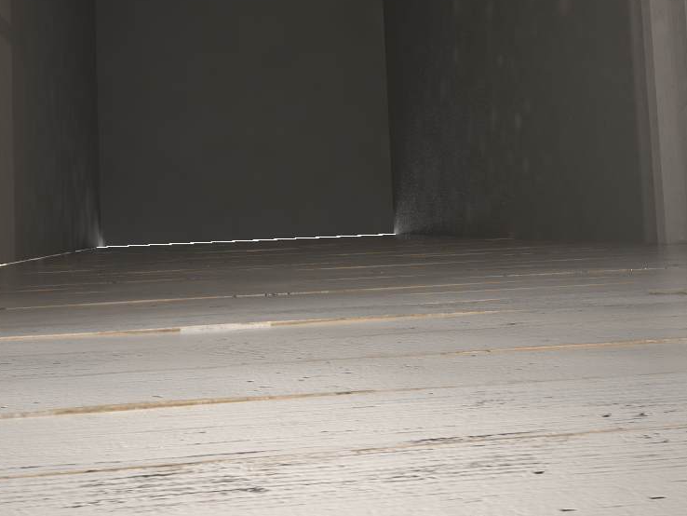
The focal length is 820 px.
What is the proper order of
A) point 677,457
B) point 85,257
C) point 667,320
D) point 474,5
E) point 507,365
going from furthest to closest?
point 474,5
point 85,257
point 667,320
point 507,365
point 677,457

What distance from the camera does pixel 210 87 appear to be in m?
7.31

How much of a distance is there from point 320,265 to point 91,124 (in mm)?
4789

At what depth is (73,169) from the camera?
18.9 ft

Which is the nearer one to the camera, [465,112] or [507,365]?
[507,365]

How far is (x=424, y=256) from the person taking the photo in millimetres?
2935

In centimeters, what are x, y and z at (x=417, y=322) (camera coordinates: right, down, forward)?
(10, 8, 110)

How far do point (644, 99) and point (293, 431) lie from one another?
3038mm

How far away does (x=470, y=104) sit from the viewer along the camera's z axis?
5227 mm

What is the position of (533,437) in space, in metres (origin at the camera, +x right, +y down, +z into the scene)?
(0.11, 0.11, 0.52)

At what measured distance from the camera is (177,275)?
2.38 meters

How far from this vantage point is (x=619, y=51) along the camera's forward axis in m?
3.34

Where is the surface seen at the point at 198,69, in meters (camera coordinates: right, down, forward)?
(-1.31, -1.70, 7.29)

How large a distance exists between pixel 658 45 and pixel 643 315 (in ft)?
7.96

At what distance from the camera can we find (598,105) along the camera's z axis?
11.7ft

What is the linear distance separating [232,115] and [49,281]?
5225 millimetres

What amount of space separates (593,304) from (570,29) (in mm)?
2838

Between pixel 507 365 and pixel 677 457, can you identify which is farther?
pixel 507 365

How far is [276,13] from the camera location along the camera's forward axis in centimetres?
738

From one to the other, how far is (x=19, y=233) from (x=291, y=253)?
1459mm

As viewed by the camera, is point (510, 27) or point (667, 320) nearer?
point (667, 320)

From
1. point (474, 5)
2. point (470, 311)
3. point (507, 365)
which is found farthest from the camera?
point (474, 5)

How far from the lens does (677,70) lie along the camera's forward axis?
10.3 ft
